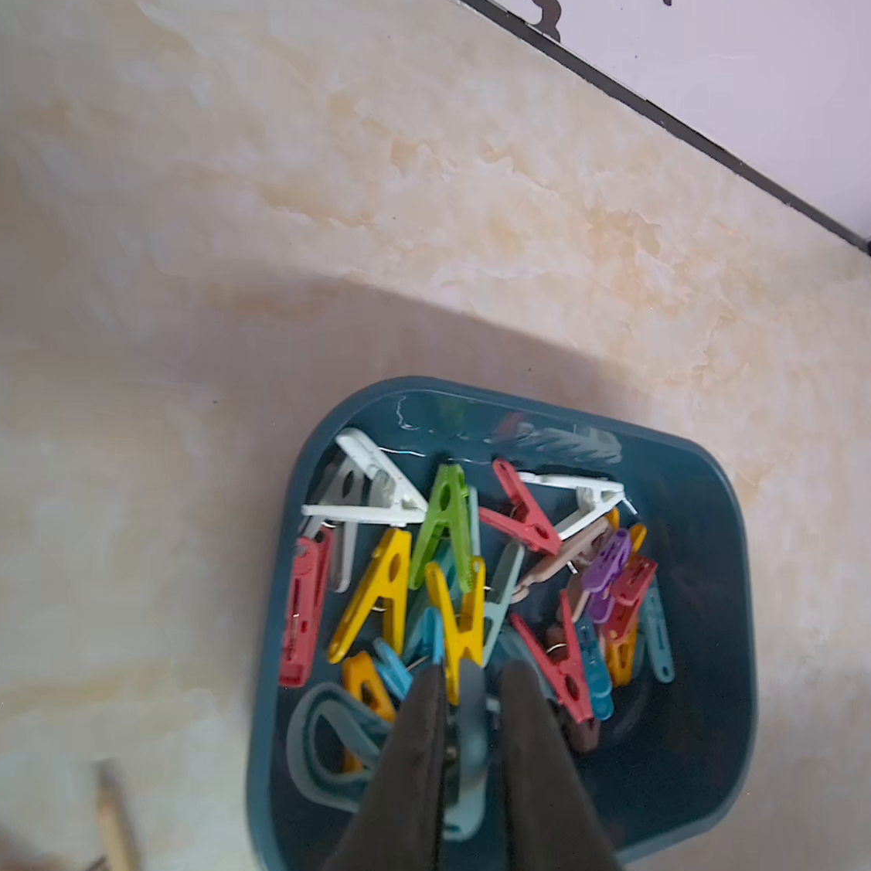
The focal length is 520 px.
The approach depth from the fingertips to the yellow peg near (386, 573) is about 10.7 cm.
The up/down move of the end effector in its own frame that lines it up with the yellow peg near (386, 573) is 7.1 cm down.
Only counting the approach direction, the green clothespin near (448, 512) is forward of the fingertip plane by 13.1 cm.
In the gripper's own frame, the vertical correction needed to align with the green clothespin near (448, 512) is 6.0 cm down.
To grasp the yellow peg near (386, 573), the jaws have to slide left.
